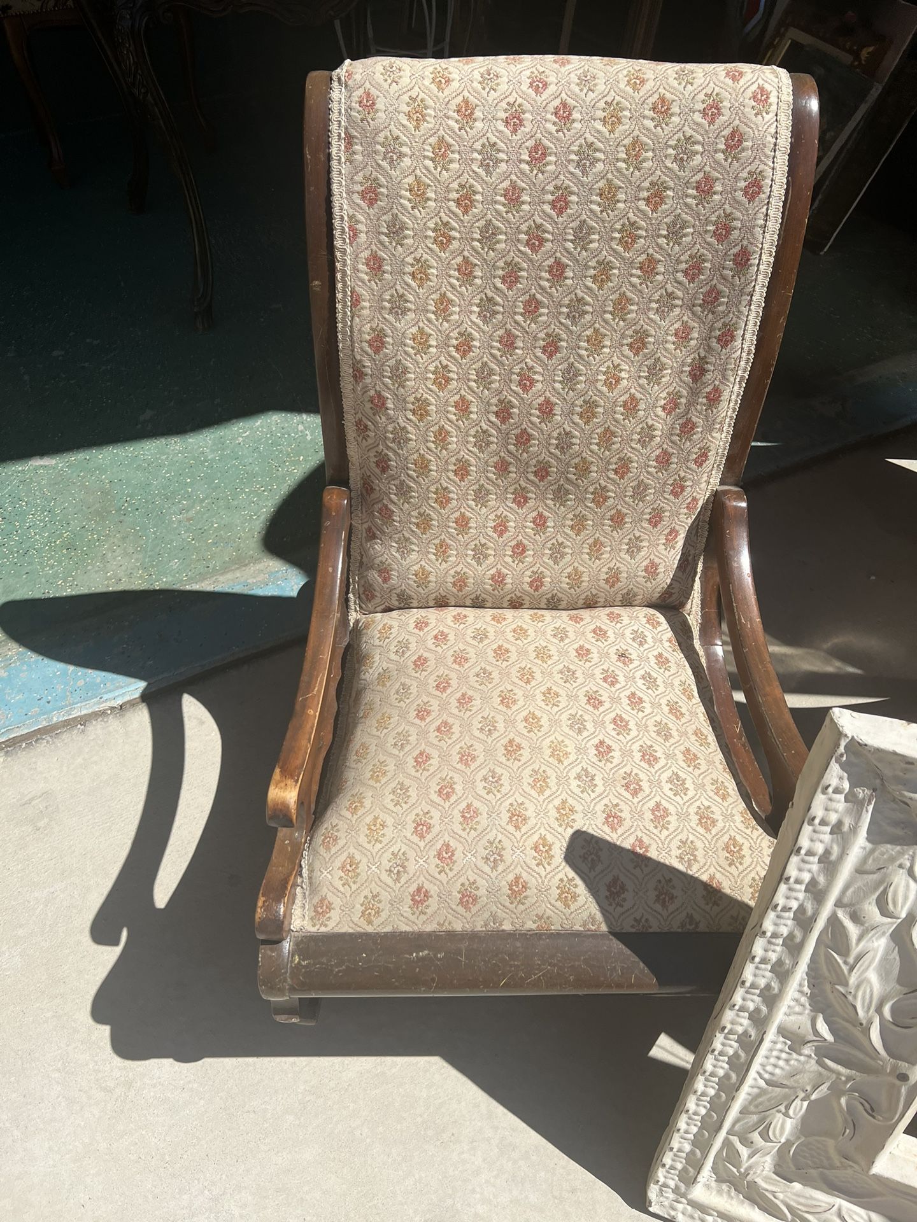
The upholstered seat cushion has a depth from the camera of 1.5m.
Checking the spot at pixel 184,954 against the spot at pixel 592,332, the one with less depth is the spot at pixel 592,332.
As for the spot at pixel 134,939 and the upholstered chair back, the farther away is the spot at pixel 134,939.
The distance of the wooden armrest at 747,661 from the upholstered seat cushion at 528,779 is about 0.3m.
